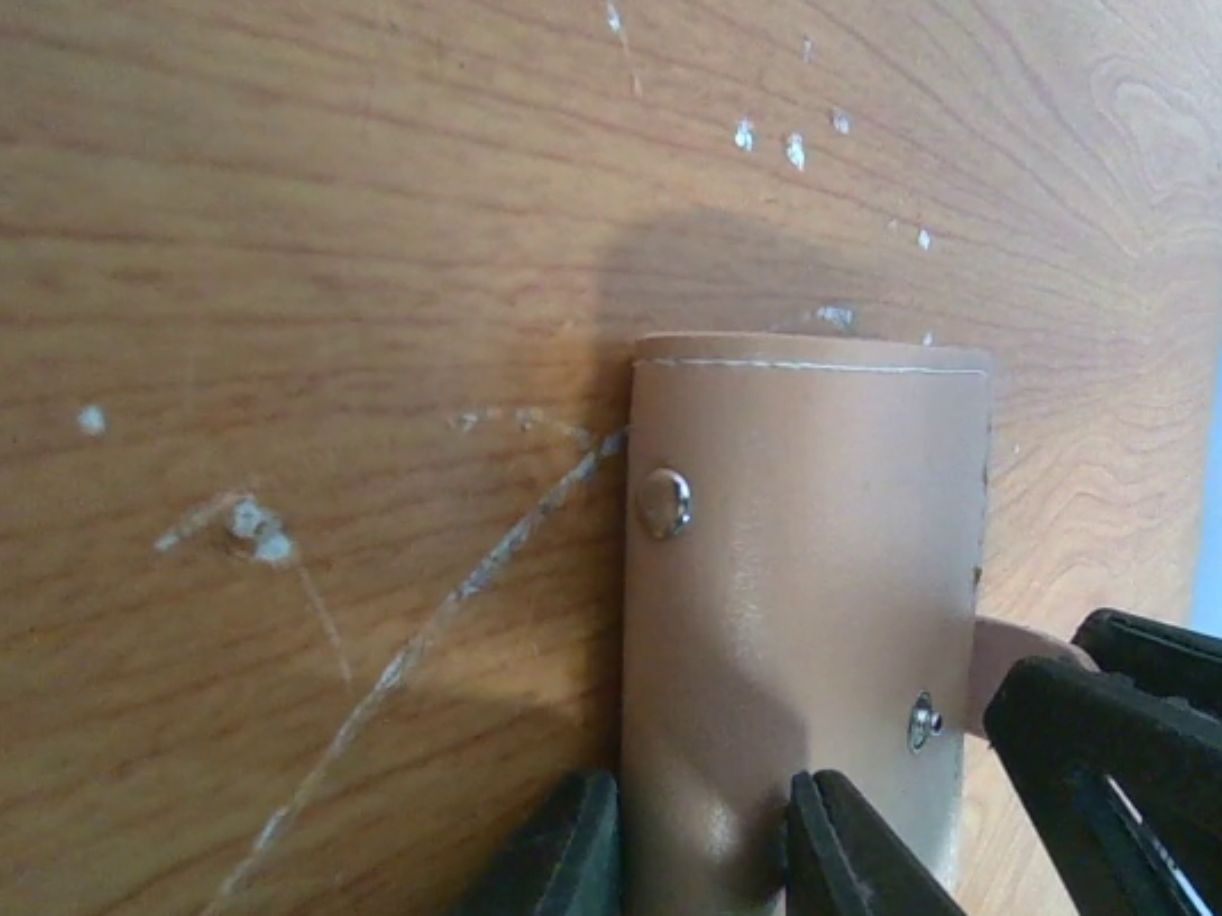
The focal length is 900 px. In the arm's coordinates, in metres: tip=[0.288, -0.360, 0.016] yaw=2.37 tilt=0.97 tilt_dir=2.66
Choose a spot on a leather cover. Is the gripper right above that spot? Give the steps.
Leather cover: at (791, 624)
Where the gripper would land: (697, 827)
Offset right in the image ≈ 0.006 m
Offset up in the image ≈ 0.023 m
Image right, in the arm's axes = (cos(yaw), sin(yaw)) = (cos(2.37), sin(2.37)) = (-0.717, 0.697)
Image up, in the arm's axes = (-sin(yaw), cos(yaw)) = (-0.697, -0.717)
Move = offset right × image right + offset up × image up = 0.006 × (-0.717, 0.697) + 0.023 × (-0.697, -0.717) = (-0.020, -0.012) m
New position = tip + move = (0.288, -0.360) + (-0.020, -0.012) = (0.268, -0.372) m
Length of the move = √((-0.020)² + (-0.012)²) = 0.023 m
Lined up (within 0.02 m)? 0.023 ≥ 0.02, so no
